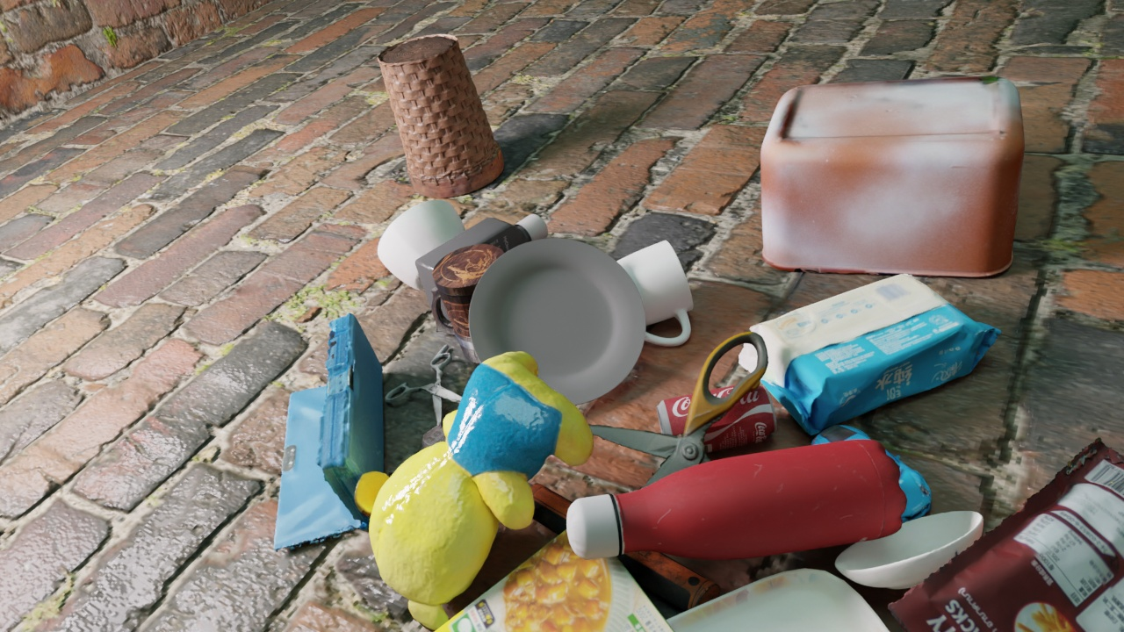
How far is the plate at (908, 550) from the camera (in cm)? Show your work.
Opposite edges: (841, 574), (981, 514)
Real size across the view ≈ 10.7 cm
Size in the image = √((981 − 841)² + (574 − 514)²) = 152 px
Focal length ≈ 810 px
Depth = focal length × real size / size in the image = 810 × 10.7 / 152 = 57.0 cm
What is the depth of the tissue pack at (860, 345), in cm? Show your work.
Opposite edges: (785, 409), (994, 327)
Real size across the view ≈ 20.6 cm
Size in the image = √((994 − 785)² + (409 − 327)²) = 225 px
Depth = focal length × real size / size in the image = 810 × 20.6 / 225 = 74.2 cm
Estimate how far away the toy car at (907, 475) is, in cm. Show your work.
Opposite edges: (830, 427), (929, 512)
Real size across the view ≈ 10.5 cm
Size in the image = √((929 − 830)² + (512 − 427)²) = 130 px
Depth = focal length × real size / size in the image = 810 × 10.5 / 130 = 65.4 cm
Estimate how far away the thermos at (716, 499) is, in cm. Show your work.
Opposite edges: (565, 533), (898, 484)
Real size across the view ≈ 24.4 cm
Size in the image = √((898 − 565)² + (533 − 484)²) = 337 px
Depth = focal length × real size / size in the image = 810 × 24.4 / 337 = 58.6 cm
